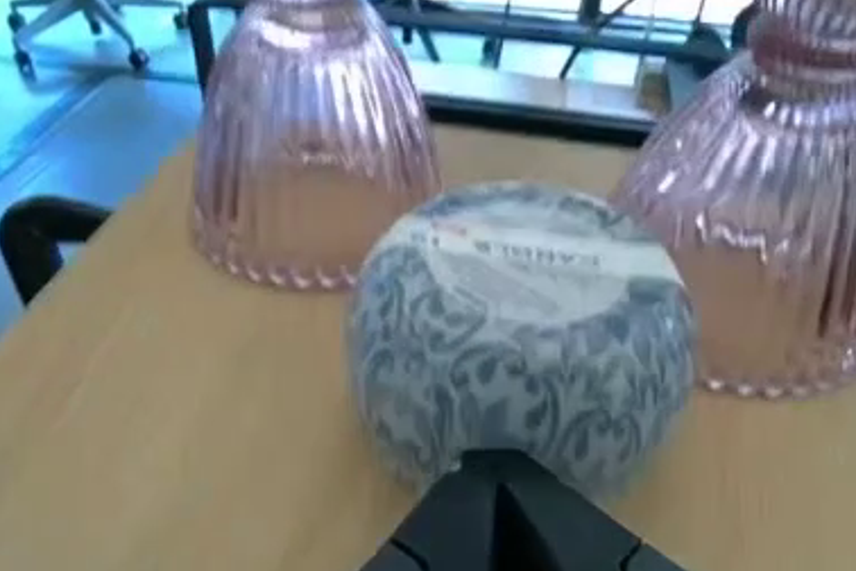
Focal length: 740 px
> The distance from the gripper fingertips to the silvery patterned holder @ (524, 363) is what? A rough figure will do.
2 centimetres
